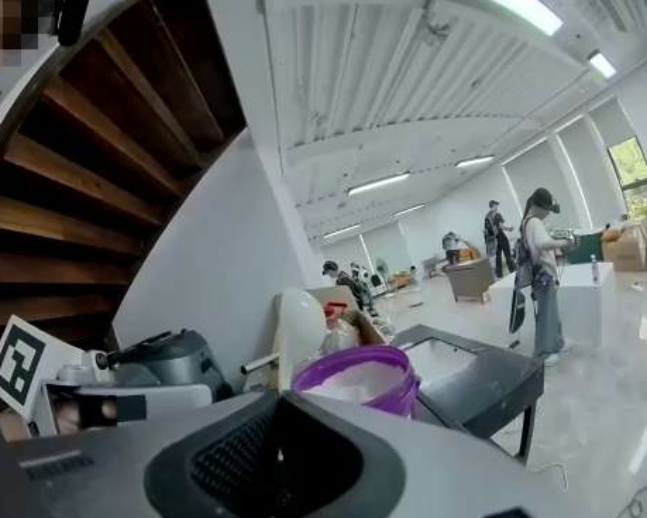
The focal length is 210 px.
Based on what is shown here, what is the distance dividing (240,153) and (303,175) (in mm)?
1555

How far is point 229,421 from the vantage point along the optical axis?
0.203ft

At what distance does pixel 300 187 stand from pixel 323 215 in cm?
110.6

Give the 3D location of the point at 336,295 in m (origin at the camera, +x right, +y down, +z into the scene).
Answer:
(0.094, 0.259, 1.518)

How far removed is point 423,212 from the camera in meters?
5.051

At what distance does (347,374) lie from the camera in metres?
0.321

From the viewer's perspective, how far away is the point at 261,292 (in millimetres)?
1512

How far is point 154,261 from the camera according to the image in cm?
133.7

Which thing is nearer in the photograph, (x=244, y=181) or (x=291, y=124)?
(x=244, y=181)

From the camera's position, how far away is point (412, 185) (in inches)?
180.10

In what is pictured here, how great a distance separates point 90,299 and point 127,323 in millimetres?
360

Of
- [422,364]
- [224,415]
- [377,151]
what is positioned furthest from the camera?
[377,151]

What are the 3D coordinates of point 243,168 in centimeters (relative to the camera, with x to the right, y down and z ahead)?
(-61.5, -74.0, 158.9)

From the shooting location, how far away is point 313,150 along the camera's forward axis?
2389 mm

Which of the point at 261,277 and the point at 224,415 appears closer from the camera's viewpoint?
the point at 224,415

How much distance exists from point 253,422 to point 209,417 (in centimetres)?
2.0

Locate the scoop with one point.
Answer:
(299,332)

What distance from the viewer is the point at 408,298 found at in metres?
4.936
